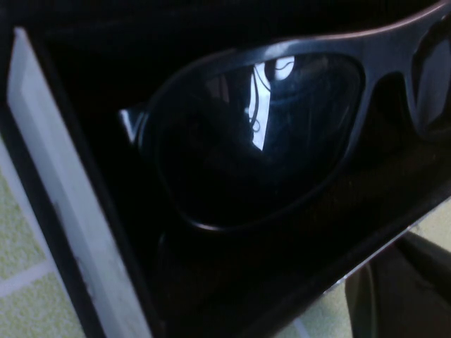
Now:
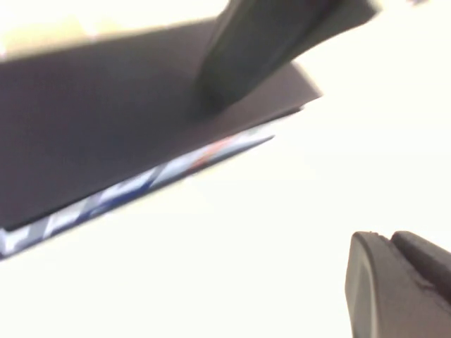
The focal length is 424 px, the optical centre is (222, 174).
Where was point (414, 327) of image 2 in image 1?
on the gripper
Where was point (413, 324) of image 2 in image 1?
on the gripper
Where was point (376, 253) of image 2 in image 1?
on the gripper
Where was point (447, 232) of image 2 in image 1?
out of view
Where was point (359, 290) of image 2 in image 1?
on the gripper
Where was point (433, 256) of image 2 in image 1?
on the gripper
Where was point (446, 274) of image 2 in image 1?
on the gripper
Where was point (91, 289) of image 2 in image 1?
out of view
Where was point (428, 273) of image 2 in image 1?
on the gripper
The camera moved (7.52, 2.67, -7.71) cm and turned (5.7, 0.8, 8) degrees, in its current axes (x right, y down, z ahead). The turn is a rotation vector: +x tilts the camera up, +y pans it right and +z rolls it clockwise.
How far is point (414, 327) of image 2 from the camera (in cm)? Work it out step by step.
In image 1: it moves with the camera, so can't triangulate
Depth by eye ≈ 6.9 cm
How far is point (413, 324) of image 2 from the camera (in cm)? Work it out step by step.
In image 1: it moves with the camera, so can't triangulate
Depth by eye ≈ 7.0 cm
